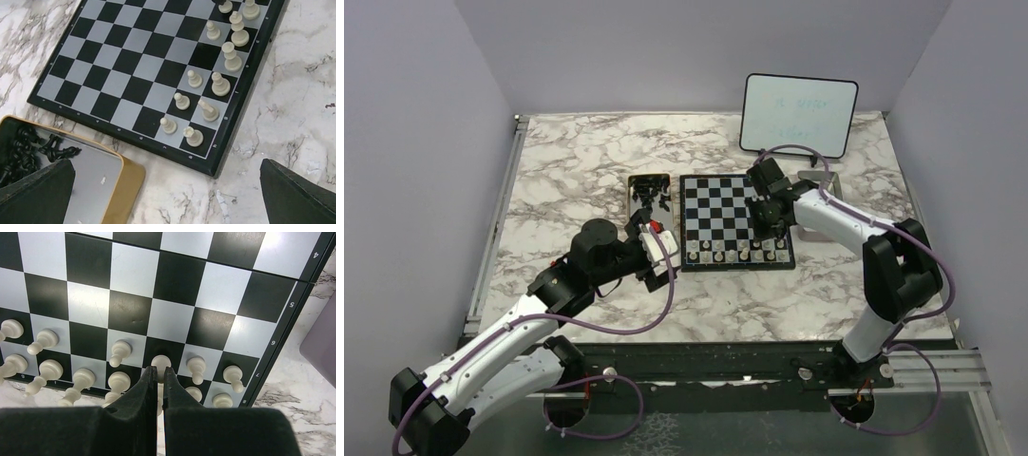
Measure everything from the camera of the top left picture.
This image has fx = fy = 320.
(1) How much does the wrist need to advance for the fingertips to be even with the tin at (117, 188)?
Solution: Approximately 7.3 cm.
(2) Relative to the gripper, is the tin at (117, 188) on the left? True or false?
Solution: True.
